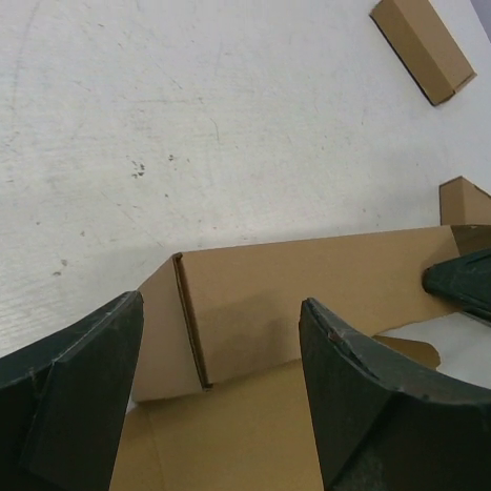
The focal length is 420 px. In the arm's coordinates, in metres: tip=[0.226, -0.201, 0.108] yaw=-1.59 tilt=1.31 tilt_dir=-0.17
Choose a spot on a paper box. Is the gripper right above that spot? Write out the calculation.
Paper box: at (220, 305)
Where the gripper would land: (218, 304)
Offset right in the image ≈ 0.000 m
Offset up in the image ≈ 0.000 m
Image right, in the arm's axes = (cos(yaw), sin(yaw)) = (cos(-1.59), sin(-1.59)) = (-0.019, -1.000)
Image up, in the arm's axes = (-sin(yaw), cos(yaw)) = (1.000, -0.019)
Move = offset right × image right + offset up × image up = 0.000 × (-0.019, -1.000) + 0.000 × (1.000, -0.019) = (0.000, 0.000) m
New position = tip + move = (0.226, -0.201) + (0.000, 0.000) = (0.226, -0.201) m
Distance to move = √(0.000² + 0.000²) = 0.000 m
Lined up (within 0.02 m)? 0.000 < 0.02, so yes
